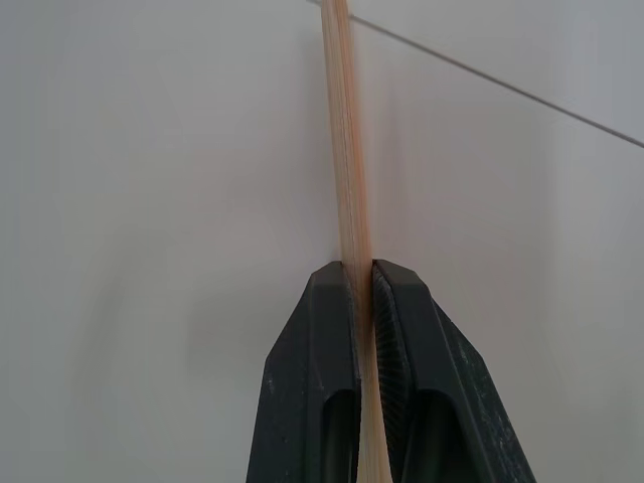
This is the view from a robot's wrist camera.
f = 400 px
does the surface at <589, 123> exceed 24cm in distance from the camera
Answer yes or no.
No.

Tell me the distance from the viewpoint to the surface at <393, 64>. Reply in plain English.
The camera sees the surface at <393, 64> at a depth of 13.0cm.

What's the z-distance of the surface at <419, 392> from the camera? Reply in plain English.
The surface at <419, 392> sits 6.0cm from the camera.

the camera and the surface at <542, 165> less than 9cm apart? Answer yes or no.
No.

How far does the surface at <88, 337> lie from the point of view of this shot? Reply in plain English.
The camera sees the surface at <88, 337> at a depth of 11.6cm.

